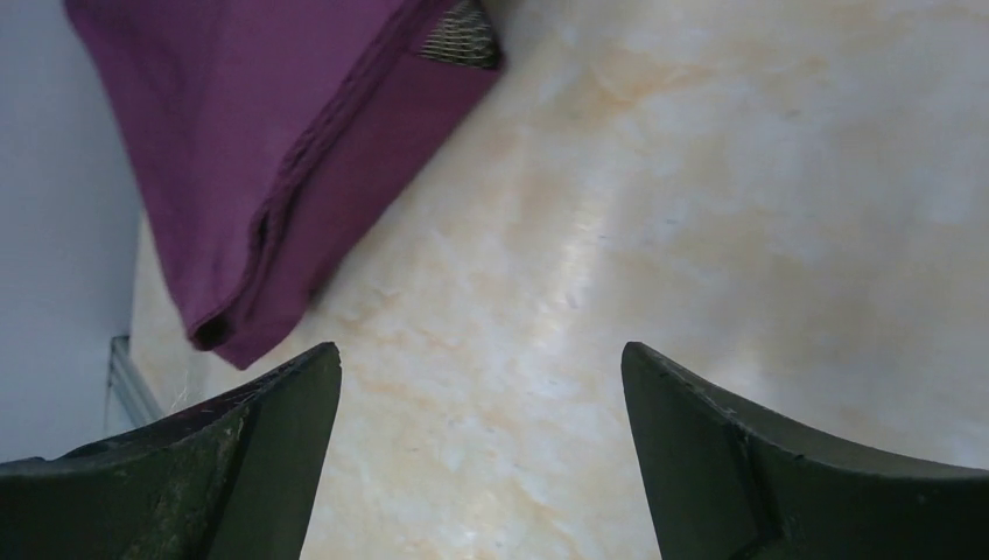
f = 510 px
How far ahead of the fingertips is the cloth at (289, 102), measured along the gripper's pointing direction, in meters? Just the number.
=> 0.134
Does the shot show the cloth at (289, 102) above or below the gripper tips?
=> above
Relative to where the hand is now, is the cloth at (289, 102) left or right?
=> left
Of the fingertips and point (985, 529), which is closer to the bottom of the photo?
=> point (985, 529)
